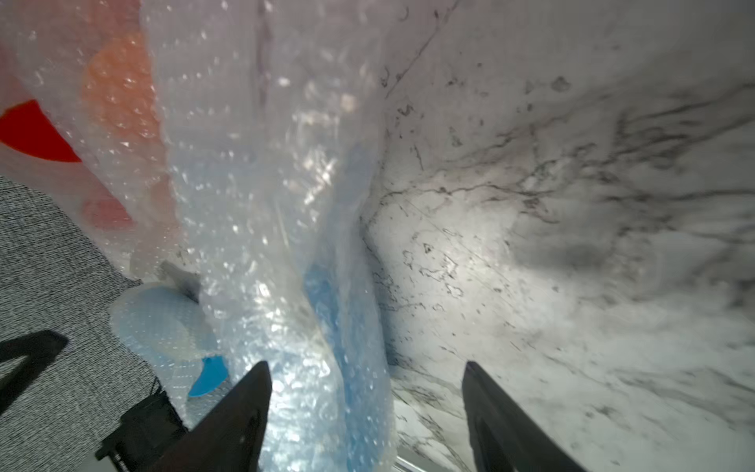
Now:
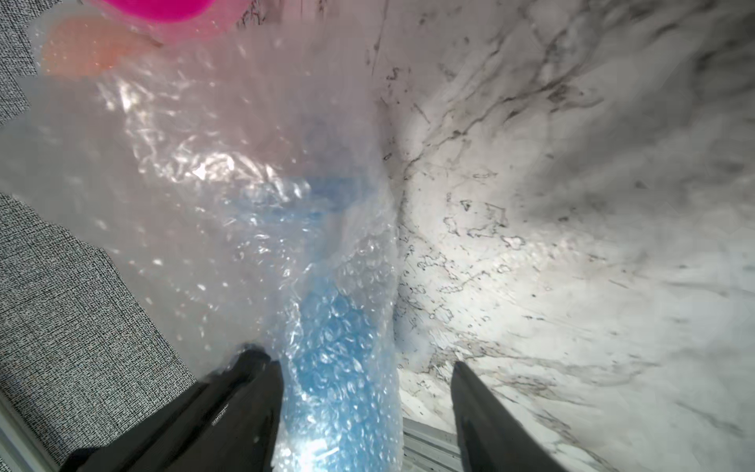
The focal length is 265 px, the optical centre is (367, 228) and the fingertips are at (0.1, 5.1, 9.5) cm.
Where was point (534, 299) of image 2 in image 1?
[452, 337]
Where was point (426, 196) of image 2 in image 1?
[395, 226]
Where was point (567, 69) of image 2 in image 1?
[544, 189]
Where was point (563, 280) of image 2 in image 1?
[479, 331]
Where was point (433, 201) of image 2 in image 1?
[400, 233]
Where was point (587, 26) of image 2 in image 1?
[570, 167]
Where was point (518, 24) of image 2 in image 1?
[525, 136]
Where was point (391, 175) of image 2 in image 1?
[370, 192]
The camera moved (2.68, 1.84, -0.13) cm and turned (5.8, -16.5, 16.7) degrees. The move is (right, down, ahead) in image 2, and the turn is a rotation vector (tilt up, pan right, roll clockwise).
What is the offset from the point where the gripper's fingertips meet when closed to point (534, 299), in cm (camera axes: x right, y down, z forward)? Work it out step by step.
Match in image 1: (452, 337)
Lens distortion: small
With the camera's turn undone = (452, 337) rotated by (-5.8, 16.5, -16.7) degrees = (595, 343)
Shift in x = 595 − 534 = 61 px
Pixels from centre = 595 − 367 = 228 px
Depth = (focal length × move right − pixels from centre × move ahead) / shift = (265 × 2.68 − 228 × (-0.13)) / 61 = (710.2 − (-29.64)) / 61 = 739.84 / 61 = 12.1 cm
Right of the camera ≈ 7.6 cm
Down from the camera ≈ 3.0 cm
Offset = (right, down, depth) − fingertips = (7.6, 3.0, 12.1) − (0.1, 5.1, 9.5) = (7.5, -2.1, 2.6) cm
If I closed now, would that point be between the fingertips? no
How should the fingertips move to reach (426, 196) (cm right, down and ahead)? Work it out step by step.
Match in image 1: (395, 226)
Lens distortion: small
With the camera's turn undone = (395, 226) rotated by (-5.8, 16.5, -16.7) degrees = (478, 233)
Shift in x = 478 − 426 = 52 px
Pixels from centre = 478 − 367 = 111 px
Depth = (focal length × move right − pixels from centre × move ahead) / shift = (265 × 2.68 − 111 × (-0.13)) / 52 = (710.2 − (-14.43)) / 52 = 724.63 / 52 = 13.9 cm
Right of the camera = (x − centre x) × depth / focal length = (426 − 367) × 13.9 / 265 = 3.1 cm
Down from the camera = (y − centre y) × depth / focal length = (196 − 228) × 13.9 / 265 = -1.7 cm
Offset = (right, down, depth) − fingertips = (3.1, -1.7, 13.9) − (0.1, 5.1, 9.5) = (3.0, -6.8, 4.4) cm
If I closed now, would that point be between the fingertips? no
